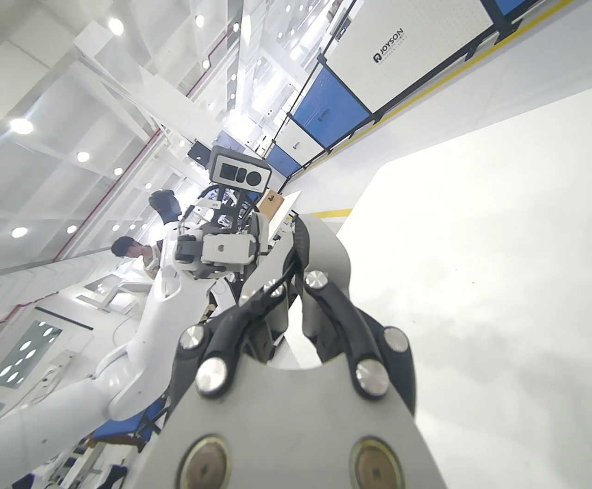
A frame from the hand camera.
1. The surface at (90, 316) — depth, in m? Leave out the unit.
5.0
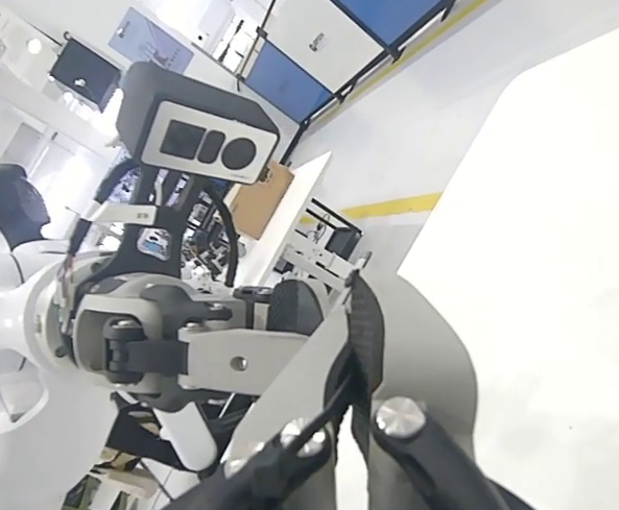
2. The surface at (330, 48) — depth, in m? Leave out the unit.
4.3
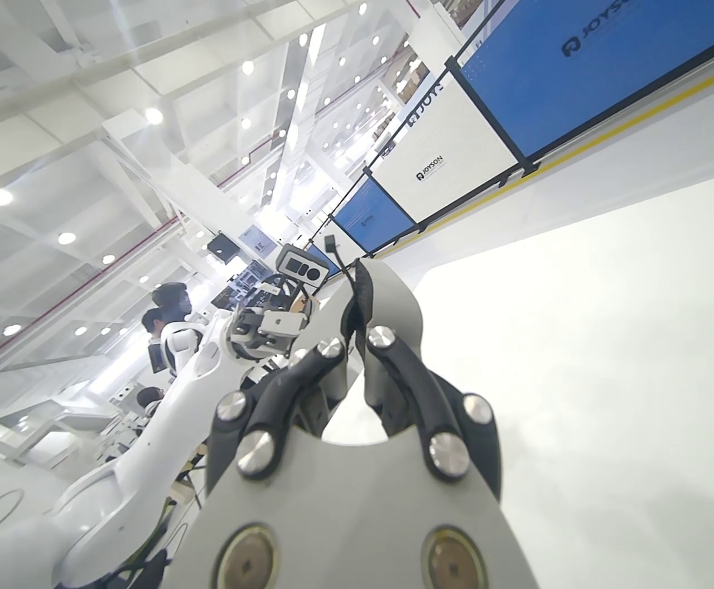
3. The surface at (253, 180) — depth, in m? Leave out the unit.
5.6
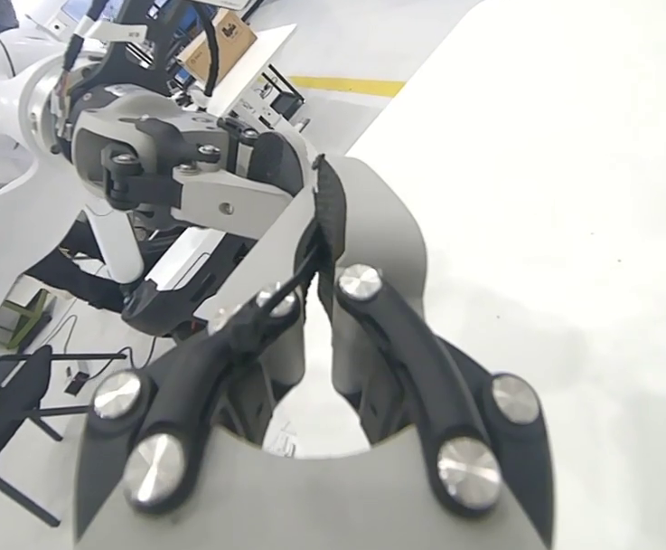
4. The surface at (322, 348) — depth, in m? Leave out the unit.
0.4
